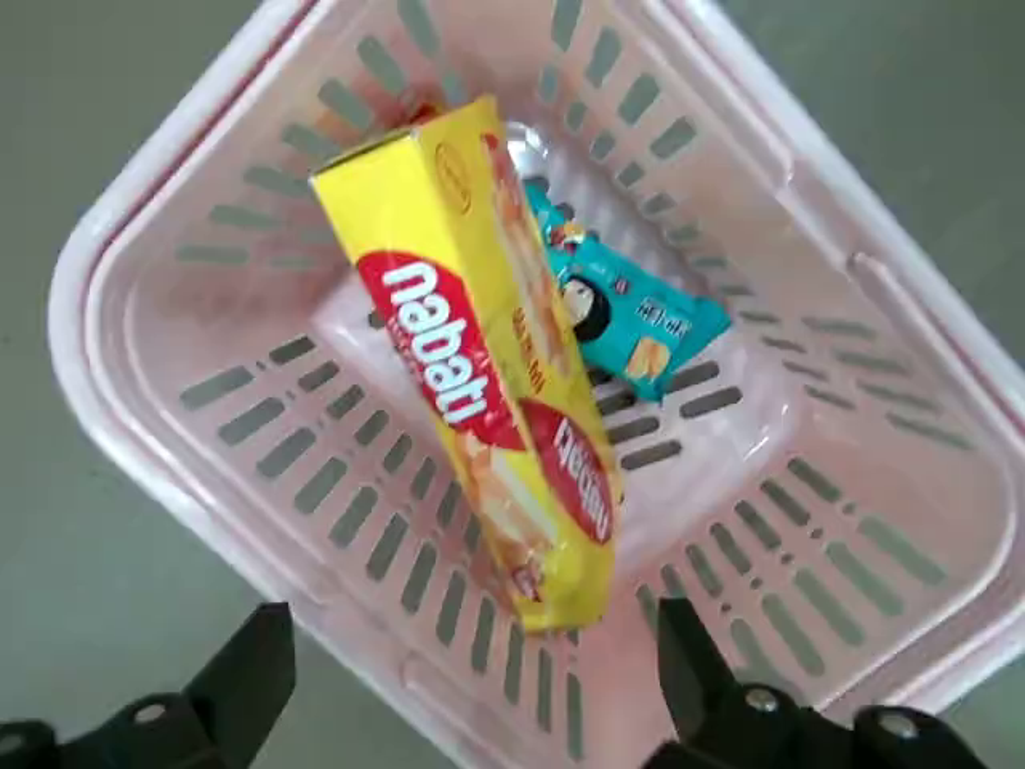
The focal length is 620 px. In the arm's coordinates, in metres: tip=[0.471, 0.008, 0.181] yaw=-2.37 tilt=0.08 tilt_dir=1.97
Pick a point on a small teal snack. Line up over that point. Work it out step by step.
Small teal snack: at (638, 327)
Spot straight below the gripper: (496, 503)
Offset right in the image ≈ 0.061 m
Offset up in the image ≈ 0.057 m
Image right, in the arm's axes = (cos(yaw), sin(yaw)) = (cos(-2.37), sin(-2.37)) = (-0.717, -0.697)
Image up, in the arm's axes = (-sin(yaw), cos(yaw)) = (0.697, -0.717)
Move = offset right × image right + offset up × image up = 0.061 × (-0.717, -0.697) + 0.057 × (0.697, -0.717) = (-0.004, -0.083) m
Goal = tip + move = (0.471, 0.008) + (-0.004, -0.083) = (0.467, -0.075) m
Distance to move = √((-0.004)² + (-0.083)²) = 0.083 m
Lined up already (within 0.02 m)? 0.083 ≥ 0.02, so no
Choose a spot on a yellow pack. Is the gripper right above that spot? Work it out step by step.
Yellow pack: at (425, 204)
Spot straight below the gripper: (496, 503)
Offset right in the image ≈ -0.018 m
Offset up in the image ≈ 0.101 m
Image right, in the arm's axes = (cos(yaw), sin(yaw)) = (cos(-2.37), sin(-2.37)) = (-0.717, -0.697)
Image up, in the arm's axes = (-sin(yaw), cos(yaw)) = (0.697, -0.717)
Move = offset right × image right + offset up × image up = -0.018 × (-0.717, -0.697) + 0.101 × (0.697, -0.717) = (0.083, -0.060) m
Goal = tip + move = (0.471, 0.008) + (0.083, -0.060) = (0.554, -0.052) m
Distance to move = √(0.083² + (-0.060)²) = 0.102 m
Lined up (within 0.02 m)? 0.102 ≥ 0.02, so no
